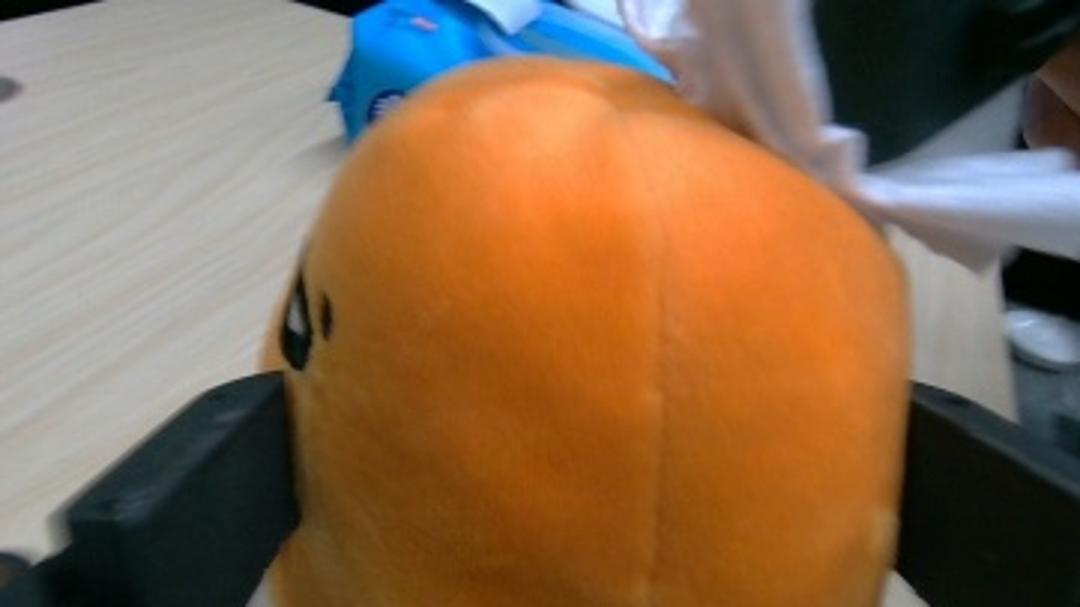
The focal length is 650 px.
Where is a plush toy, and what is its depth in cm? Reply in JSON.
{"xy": [599, 321], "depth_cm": 6.3}
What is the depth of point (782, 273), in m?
0.065
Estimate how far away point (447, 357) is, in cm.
6.6
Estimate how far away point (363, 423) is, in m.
0.073
